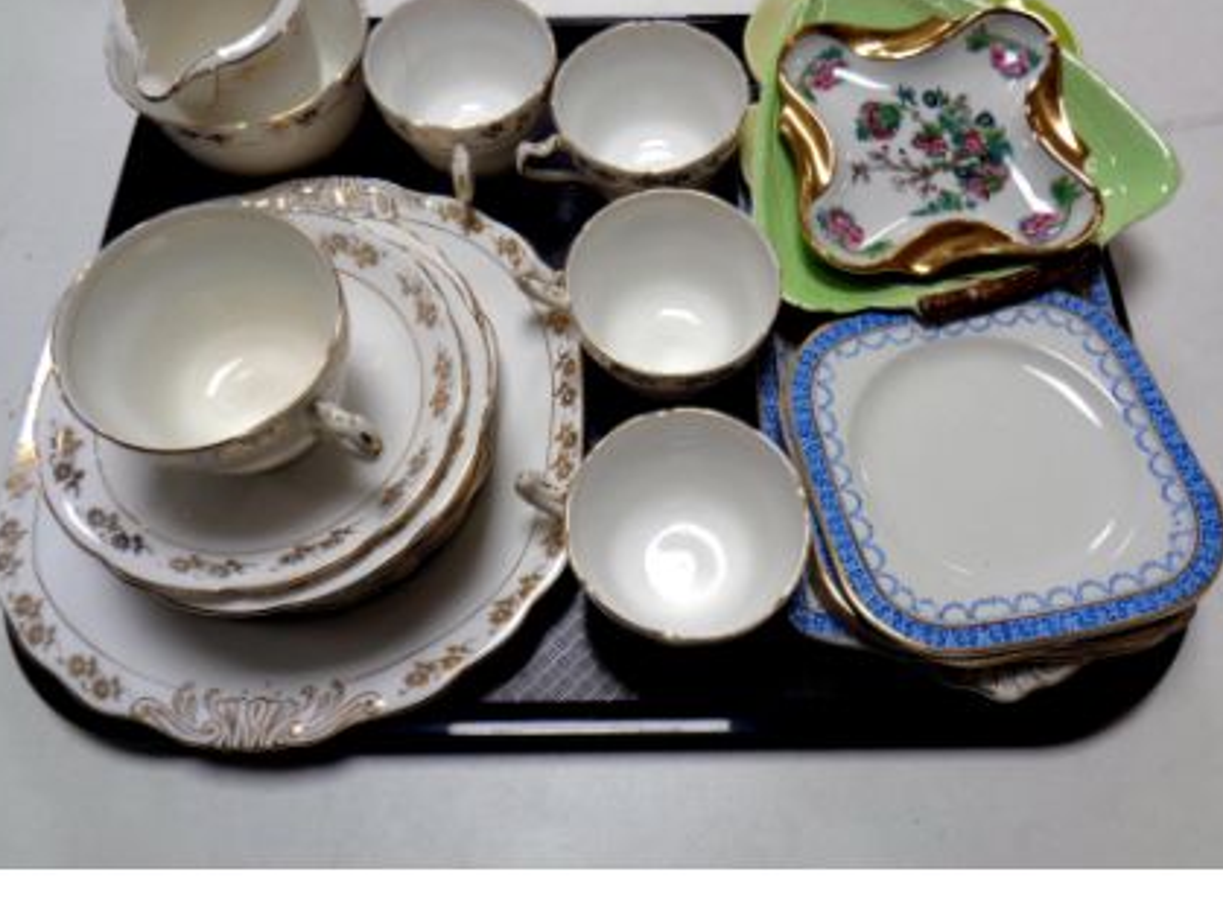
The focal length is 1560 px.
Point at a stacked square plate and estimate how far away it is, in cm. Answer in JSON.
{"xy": [990, 494], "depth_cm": 55.5}
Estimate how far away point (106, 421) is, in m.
0.50
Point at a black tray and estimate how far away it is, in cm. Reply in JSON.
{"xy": [573, 637], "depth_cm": 53.2}
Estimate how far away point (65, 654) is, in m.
0.52
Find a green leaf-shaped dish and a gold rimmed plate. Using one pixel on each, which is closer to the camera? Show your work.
Green leaf-shaped dish: at (894, 7), depth: about 63.5 cm
Gold rimmed plate: at (299, 494), depth: about 50.1 cm
Depths: 50.1 < 63.5
Answer: gold rimmed plate
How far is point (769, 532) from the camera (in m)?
0.54
